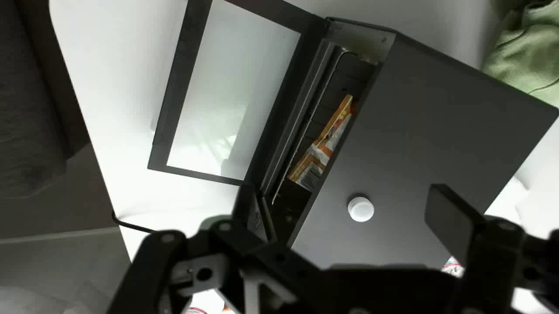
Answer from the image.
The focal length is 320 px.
Q: How far is the round white cap @ 360,206 from me, looking through this camera?
A: 34.1 centimeters.
Q: The round white cap @ 360,206 — how wide is it in reality?
A: 2.6 centimeters.
